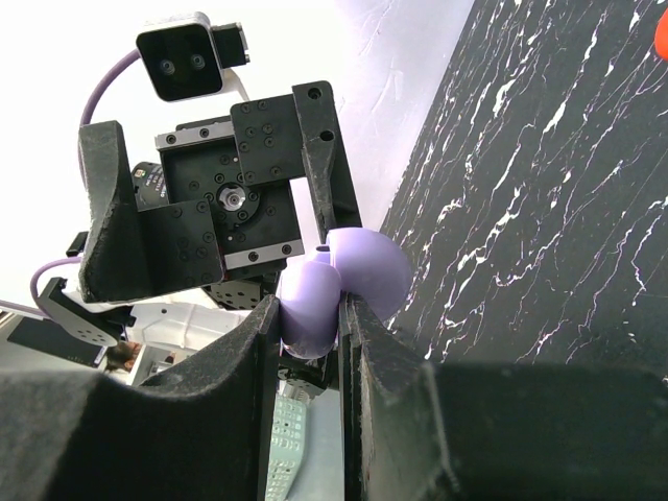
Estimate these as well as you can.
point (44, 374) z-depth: 3.3 cm.
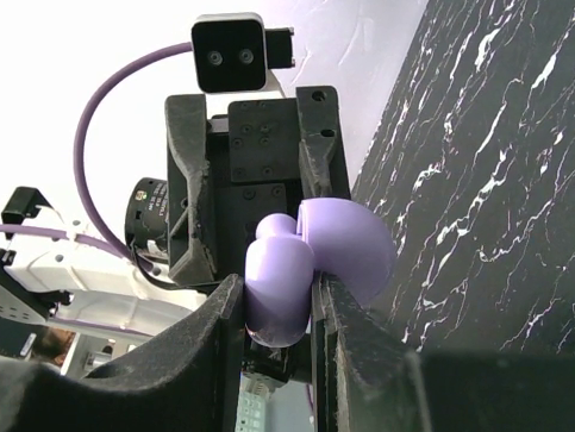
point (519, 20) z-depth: 41.0 cm.
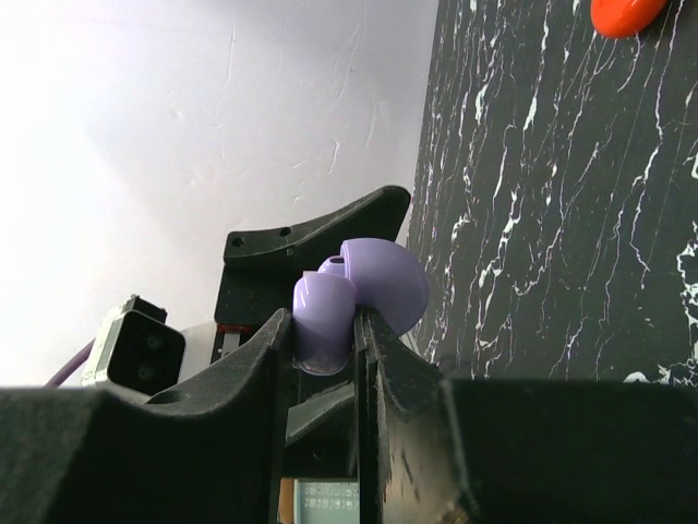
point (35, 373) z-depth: 86.0 cm.
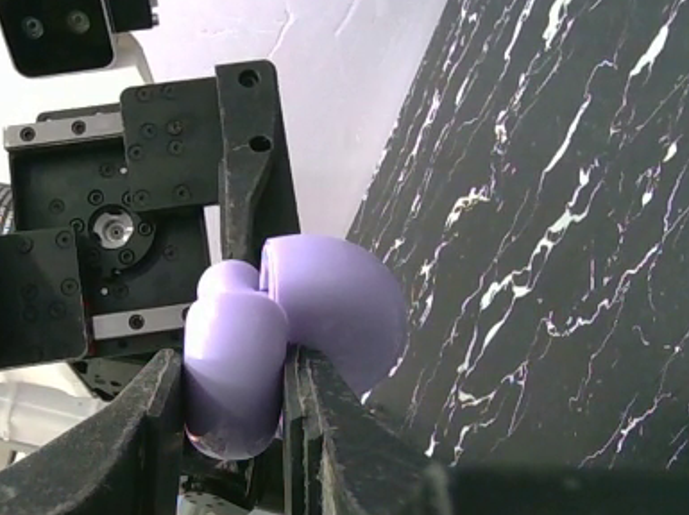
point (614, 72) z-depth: 39.7 cm.
